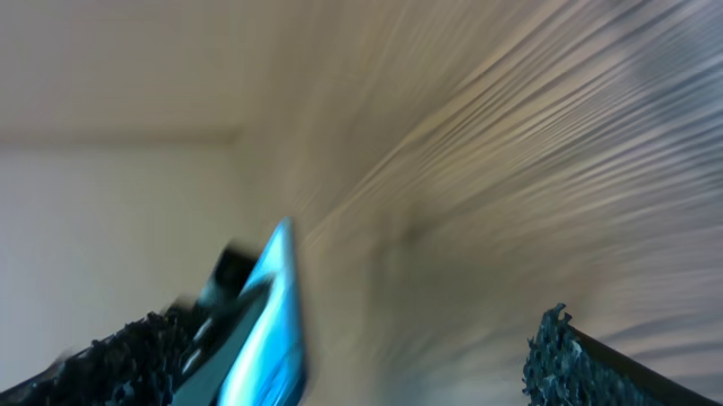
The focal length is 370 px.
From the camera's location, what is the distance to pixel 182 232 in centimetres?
88.7

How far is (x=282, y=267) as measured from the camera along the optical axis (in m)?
0.219

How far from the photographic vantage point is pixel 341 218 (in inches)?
17.42

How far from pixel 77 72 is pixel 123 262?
1.347ft

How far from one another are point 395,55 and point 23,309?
89.6 cm

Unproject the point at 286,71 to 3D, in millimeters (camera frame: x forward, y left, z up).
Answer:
(543, 106, 193)

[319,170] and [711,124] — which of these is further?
[319,170]

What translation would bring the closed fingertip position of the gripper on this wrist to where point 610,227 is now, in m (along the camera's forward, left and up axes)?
(0.080, -0.122, 0.022)

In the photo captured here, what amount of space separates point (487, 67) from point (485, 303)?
15.7 cm

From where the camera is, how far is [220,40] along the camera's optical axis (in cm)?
64.5

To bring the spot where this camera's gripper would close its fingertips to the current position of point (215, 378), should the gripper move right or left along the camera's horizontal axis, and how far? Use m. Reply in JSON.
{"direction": "left", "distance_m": 0.081}

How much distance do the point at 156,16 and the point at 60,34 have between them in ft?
0.479

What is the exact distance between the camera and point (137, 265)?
0.830 meters

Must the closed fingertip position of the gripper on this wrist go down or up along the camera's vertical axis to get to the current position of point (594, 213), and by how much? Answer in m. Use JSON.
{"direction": "up", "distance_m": 0.029}

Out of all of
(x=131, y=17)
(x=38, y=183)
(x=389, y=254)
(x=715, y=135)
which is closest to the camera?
(x=715, y=135)

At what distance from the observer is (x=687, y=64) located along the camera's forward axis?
0.466 feet

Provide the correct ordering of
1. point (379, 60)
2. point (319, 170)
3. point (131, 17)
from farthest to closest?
point (131, 17)
point (319, 170)
point (379, 60)

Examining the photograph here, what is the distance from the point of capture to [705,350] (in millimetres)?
150

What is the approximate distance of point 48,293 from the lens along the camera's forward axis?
2.482 feet

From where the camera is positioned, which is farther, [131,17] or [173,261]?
[173,261]

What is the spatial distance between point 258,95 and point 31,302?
0.631 m

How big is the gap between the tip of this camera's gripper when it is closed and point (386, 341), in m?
0.316

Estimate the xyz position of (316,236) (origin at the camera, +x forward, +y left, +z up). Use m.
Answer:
(0.526, 0.059, -0.050)

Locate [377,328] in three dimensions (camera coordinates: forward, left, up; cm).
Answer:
(40.0, -2.2, -13.9)

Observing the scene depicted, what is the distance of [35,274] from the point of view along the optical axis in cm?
75.9

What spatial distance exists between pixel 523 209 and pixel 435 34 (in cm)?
13.8

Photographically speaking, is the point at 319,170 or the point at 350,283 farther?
the point at 319,170
